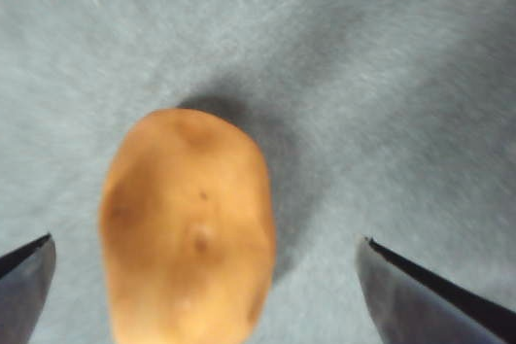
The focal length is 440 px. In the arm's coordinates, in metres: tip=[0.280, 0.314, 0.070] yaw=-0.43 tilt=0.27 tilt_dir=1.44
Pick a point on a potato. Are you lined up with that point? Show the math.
Potato: at (188, 236)
Where the gripper would land: (213, 244)
Error right in the picture: about -0.008 m
Error up in the picture: about 0.002 m
Picture right, in the arm's axes = (cos(yaw), sin(yaw)) = (cos(-0.43), sin(-0.43)) = (0.909, -0.417)
Picture up, in the arm's axes = (-sin(yaw), cos(yaw)) = (0.417, 0.909)
Move = error right * picture right + error up * picture up = -0.008 * (0.909, -0.417) + 0.002 * (0.417, 0.909) = (-0.006, 0.005) m
Target = tip + move = (0.280, 0.314) + (-0.006, 0.005) = (0.274, 0.319) m
Distance to move = sqrt((-0.006)^2 + 0.005^2) = 0.008 m
Lined up (within 0.02 m)? 0.008 < 0.02, so yes
